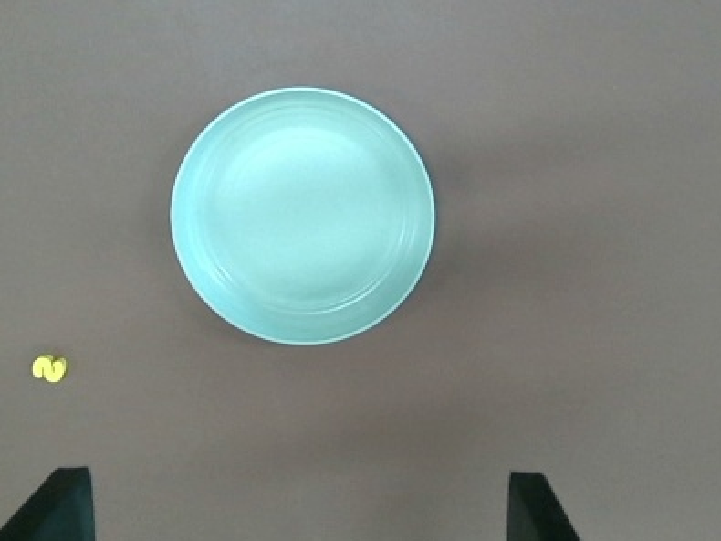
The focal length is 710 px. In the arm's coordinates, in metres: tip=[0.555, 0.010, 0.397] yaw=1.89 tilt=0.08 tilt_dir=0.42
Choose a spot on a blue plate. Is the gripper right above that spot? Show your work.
Blue plate: pixel (303, 203)
Going straight down, the gripper lands at: (331, 208)
Gap right in the image ≈ -0.021 m
Gap up in the image ≈ 0.004 m
Image right, in the arm's axes = (cos(yaw), sin(yaw)) = (cos(1.89), sin(1.89)) = (-0.314, 0.949)
Image up, in the arm's axes = (-sin(yaw), cos(yaw)) = (-0.949, -0.314)
Move = gap right × image right + gap up × image up = -0.021 × (-0.314, 0.949) + 0.004 × (-0.949, -0.314) = (0.003, -0.021) m
New position = tip + move = (0.555, 0.010) + (0.003, -0.021) = (0.558, -0.011) m
Length of the move = √(0.003² + (-0.021)²) = 0.021 m
Lined up (within 0.02 m)? 0.021 ≥ 0.02, so no
